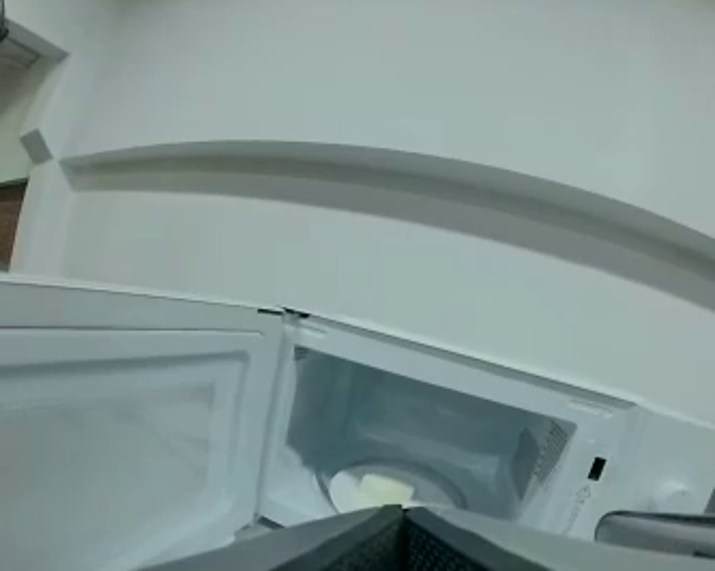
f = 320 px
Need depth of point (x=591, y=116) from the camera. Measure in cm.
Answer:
around 76.9 centimeters
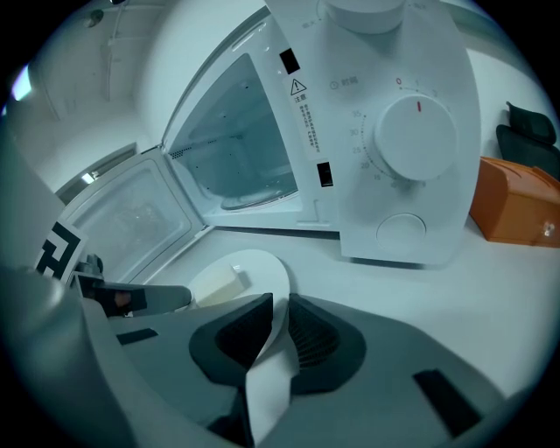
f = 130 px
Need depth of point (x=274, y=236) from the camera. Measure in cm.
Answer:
around 21.3 centimeters
